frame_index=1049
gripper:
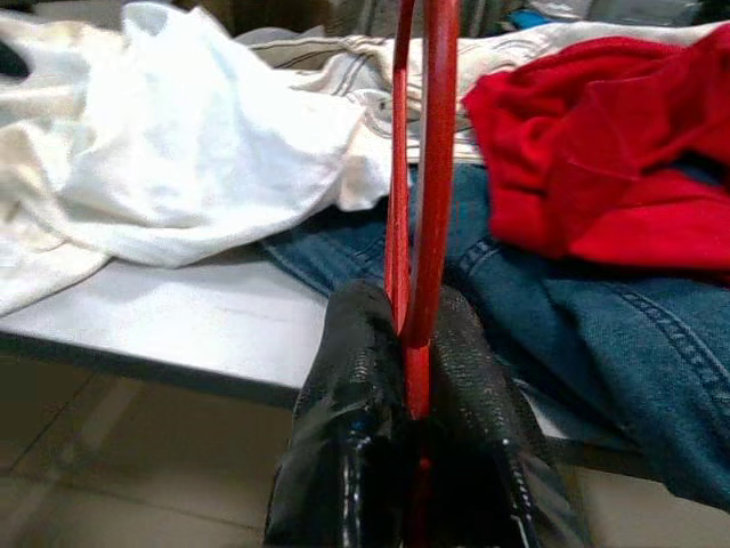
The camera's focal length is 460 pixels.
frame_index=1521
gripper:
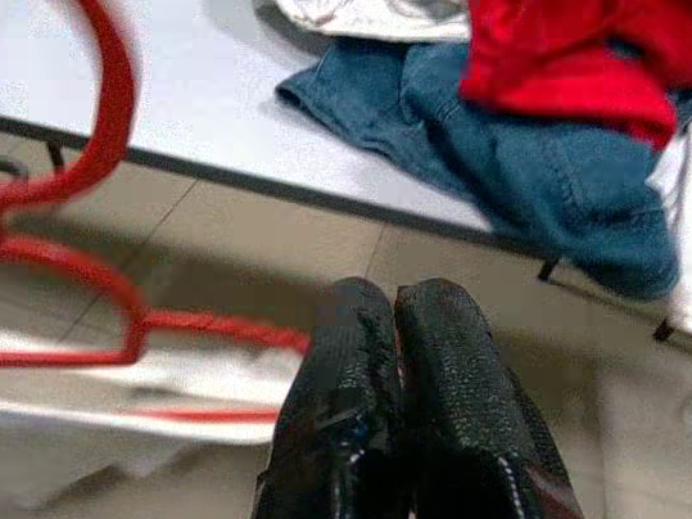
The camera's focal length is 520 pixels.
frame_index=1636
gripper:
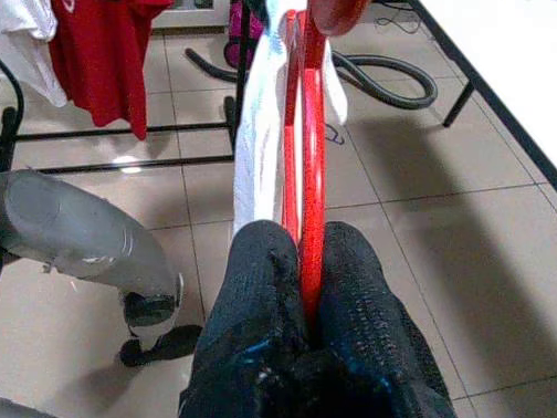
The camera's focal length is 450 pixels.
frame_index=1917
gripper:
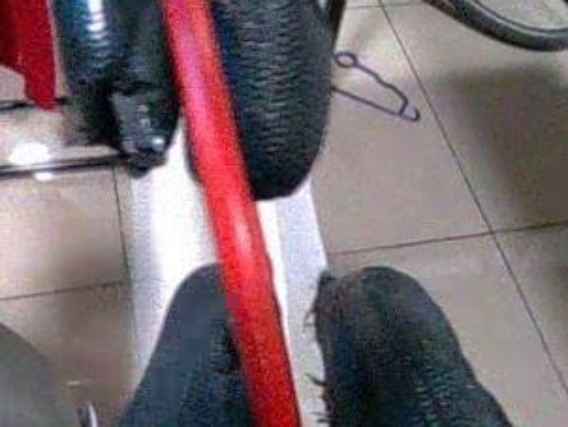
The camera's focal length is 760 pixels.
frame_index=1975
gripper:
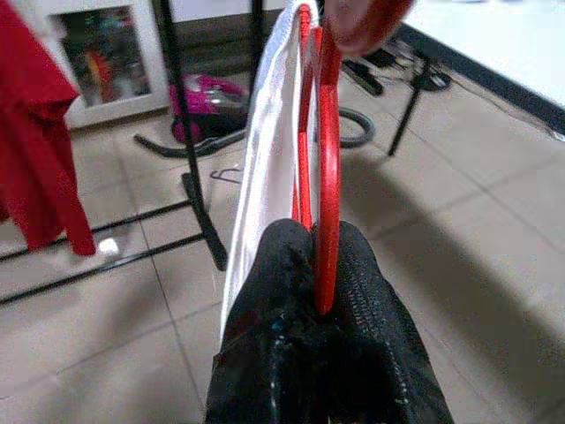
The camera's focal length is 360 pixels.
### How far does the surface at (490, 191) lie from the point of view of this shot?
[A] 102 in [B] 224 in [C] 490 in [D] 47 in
D

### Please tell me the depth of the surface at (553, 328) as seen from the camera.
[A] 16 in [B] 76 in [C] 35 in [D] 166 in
C

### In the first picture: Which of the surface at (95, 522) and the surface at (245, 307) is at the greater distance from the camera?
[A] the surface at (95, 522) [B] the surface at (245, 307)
A

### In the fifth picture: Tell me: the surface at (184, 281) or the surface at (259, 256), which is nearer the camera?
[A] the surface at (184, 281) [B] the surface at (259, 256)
B

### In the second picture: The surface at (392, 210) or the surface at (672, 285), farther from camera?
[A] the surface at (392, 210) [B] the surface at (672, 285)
A

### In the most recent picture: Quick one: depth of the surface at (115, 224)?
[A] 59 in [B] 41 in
B

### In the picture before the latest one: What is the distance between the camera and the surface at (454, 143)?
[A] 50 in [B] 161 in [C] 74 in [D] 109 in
A

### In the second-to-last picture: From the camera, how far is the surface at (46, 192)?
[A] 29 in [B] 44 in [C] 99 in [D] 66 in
B

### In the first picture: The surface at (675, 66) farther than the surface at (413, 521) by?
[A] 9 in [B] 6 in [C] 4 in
B

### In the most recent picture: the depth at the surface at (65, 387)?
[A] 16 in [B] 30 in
B

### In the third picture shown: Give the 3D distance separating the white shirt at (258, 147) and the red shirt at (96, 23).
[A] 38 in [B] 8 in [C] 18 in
A

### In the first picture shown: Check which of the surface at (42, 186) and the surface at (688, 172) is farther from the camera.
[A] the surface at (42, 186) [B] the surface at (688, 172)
A

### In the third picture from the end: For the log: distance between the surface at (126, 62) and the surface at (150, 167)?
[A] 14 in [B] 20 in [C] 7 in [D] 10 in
A

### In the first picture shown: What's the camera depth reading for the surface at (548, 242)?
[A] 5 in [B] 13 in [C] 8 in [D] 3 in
C

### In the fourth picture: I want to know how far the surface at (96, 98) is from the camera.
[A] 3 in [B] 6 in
A

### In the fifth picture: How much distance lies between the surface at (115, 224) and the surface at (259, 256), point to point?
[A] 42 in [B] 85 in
A

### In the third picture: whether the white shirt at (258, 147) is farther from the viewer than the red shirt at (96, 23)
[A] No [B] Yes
A

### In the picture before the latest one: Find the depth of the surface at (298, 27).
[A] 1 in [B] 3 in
B

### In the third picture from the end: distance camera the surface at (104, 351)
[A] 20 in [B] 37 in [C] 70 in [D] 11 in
B

